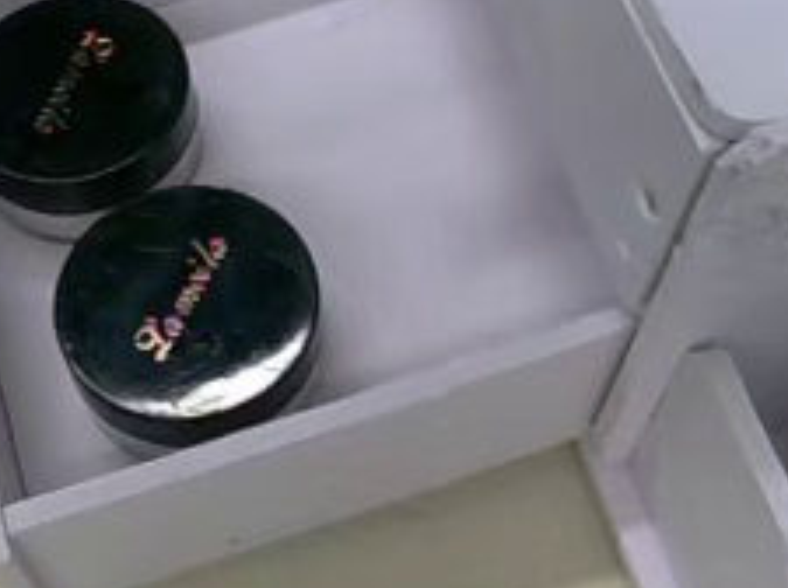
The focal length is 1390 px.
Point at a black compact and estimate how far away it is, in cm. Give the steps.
Position in the image: (190, 292)
Edges: (63, 356), (316, 272)
Span in pixels = √((316 − 63)² + (356 − 272)²) = 267 px
Physical span ≈ 5.2 cm
Depth = focal length × physical span / span in pixels = 1390 × 5.2 / 267 = 27.1 cm
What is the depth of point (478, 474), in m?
0.296
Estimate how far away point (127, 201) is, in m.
0.298
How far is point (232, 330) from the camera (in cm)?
26.9
